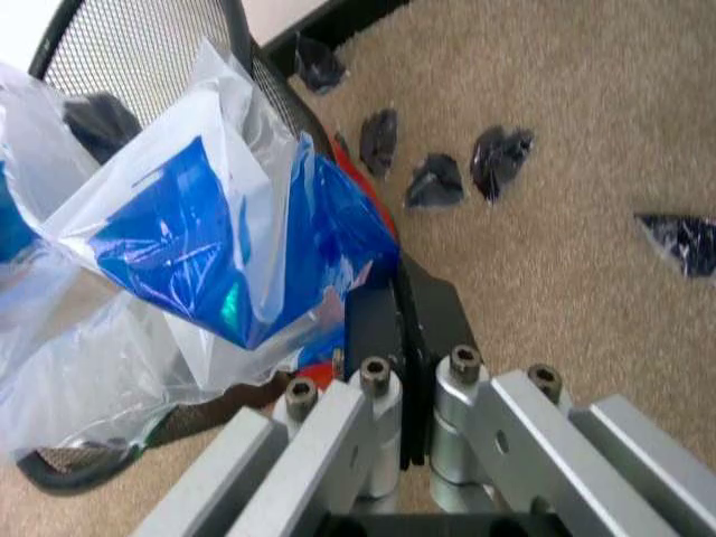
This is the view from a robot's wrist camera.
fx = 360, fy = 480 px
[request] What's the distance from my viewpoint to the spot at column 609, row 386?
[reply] That's 30.7 centimeters.
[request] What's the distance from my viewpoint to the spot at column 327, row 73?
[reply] That's 46.4 centimeters.
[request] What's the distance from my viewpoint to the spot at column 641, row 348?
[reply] That's 30.2 centimeters.
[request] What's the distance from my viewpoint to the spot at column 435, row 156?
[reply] That's 40.2 centimeters.
